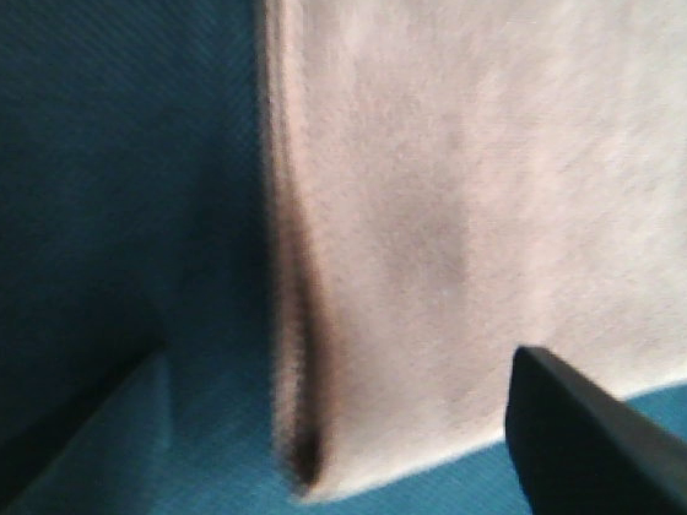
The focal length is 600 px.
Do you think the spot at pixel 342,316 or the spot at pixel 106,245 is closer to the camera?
the spot at pixel 106,245
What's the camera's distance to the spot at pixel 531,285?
0.163m or so.
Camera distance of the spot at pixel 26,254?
Around 0.105m.
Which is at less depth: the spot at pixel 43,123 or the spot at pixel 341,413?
The closer one is the spot at pixel 43,123.
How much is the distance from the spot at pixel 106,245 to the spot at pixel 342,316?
Somewhere around 0.053m.
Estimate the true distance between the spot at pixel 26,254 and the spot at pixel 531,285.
roughly 0.120m
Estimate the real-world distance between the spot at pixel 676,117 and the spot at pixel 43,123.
Roughly 0.167m in a straight line.
